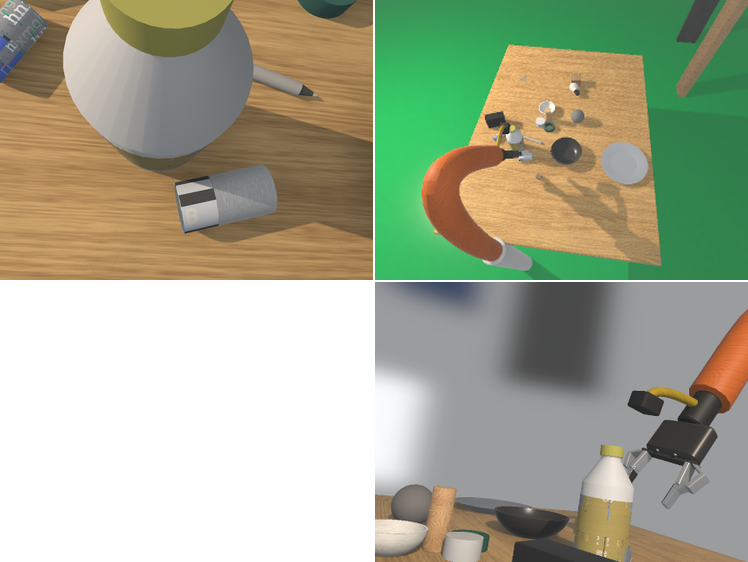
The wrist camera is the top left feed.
Camera distance of the bottle located at <157, 87>? Use cm. Tell me briefly. The range from the camera to the bottle located at <157, 87> is 8.2 cm.
Less than 30 cm from the camera: is that where the battery located at <225, 198> is? Write 1 for yes and 0 for no. 1
I need to know if the spot at pixel <61, 263> is closer than 11 cm to the camera. Write 1 for yes and 0 for no. 0
How far is the spot at pixel <92, 177> from me, looking through this camera? Use cm. Tell me briefly. The z-distance from the camera to the spot at pixel <92, 177> is 21.1 cm.
The spot at pixel <322, 78> — depth? Use cm. Tell me briefly. From where the picture was taken, the spot at pixel <322, 78> is about 24.0 cm away.
